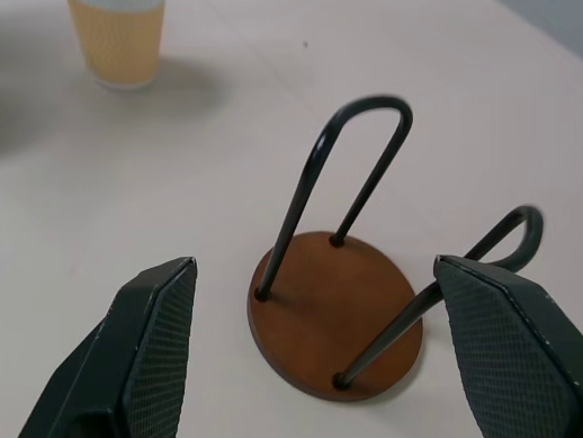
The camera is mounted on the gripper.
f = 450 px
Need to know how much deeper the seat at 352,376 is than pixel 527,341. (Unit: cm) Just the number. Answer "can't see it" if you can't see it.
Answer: can't see it
